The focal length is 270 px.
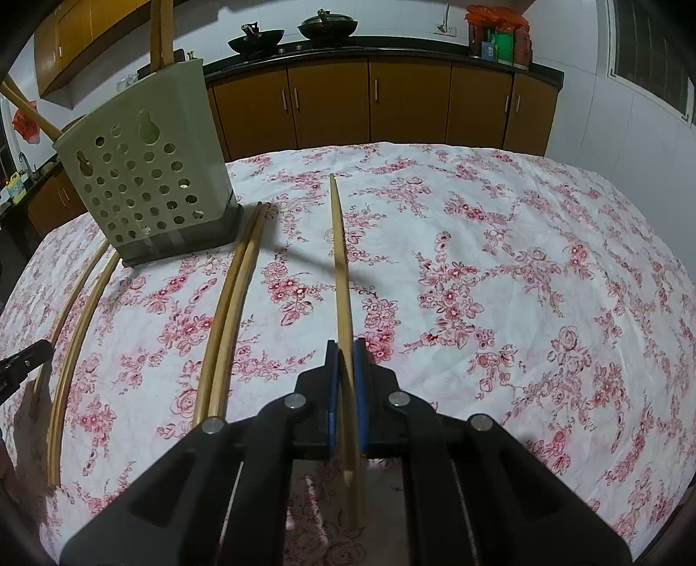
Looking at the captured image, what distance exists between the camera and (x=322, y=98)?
1.06m

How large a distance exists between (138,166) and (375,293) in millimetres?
187

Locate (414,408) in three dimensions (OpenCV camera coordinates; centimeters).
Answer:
(2.0, 3.6, 7.1)

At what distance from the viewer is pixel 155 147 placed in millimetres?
127

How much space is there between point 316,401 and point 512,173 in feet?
1.12

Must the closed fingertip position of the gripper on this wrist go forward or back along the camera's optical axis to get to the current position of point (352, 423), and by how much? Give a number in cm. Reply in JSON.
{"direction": "back", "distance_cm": 2.0}

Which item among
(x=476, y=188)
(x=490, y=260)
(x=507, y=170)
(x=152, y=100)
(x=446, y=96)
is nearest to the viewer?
(x=152, y=100)

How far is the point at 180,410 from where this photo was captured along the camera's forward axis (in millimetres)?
114

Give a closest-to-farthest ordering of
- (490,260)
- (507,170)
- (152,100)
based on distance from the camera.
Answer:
1. (152,100)
2. (490,260)
3. (507,170)

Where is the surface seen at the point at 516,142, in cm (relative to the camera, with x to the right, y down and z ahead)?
(104.1, -86.5, 121.3)

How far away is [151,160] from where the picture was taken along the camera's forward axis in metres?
0.13

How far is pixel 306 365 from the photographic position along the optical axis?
131 millimetres

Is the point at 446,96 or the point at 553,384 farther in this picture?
the point at 446,96

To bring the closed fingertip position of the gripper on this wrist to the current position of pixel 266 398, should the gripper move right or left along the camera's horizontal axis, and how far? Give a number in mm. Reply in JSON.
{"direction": "left", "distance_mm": 40}

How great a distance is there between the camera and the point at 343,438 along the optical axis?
10.5cm

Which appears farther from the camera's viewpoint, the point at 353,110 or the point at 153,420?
the point at 353,110

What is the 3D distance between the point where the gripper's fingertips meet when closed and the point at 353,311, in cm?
3.0

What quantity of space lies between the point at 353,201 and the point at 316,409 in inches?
7.44

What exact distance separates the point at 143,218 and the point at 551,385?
30.3 centimetres

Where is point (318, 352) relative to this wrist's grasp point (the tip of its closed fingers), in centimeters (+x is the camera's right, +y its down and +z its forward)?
(-1.6, -0.1, 0.6)

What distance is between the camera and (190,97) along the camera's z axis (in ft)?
0.39

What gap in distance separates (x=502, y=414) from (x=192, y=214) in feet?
0.78

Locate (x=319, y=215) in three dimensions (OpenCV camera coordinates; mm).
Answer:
(-22, -57, 216)

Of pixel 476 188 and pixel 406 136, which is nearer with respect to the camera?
pixel 476 188

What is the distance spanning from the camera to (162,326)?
149mm

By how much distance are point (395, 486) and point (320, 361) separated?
0.07 m

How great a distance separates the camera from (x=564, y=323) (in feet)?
0.43
